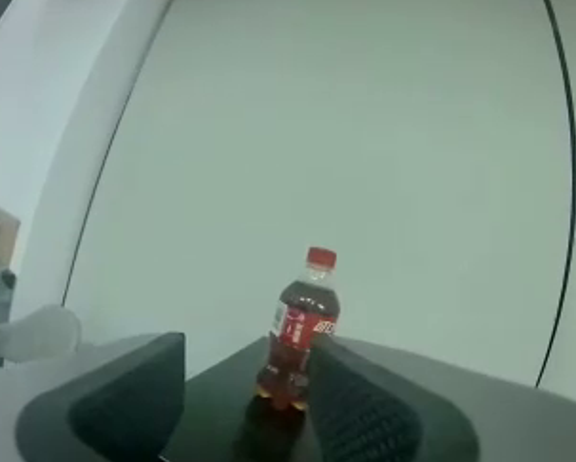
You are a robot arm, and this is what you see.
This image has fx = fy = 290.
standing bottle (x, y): (303, 329)
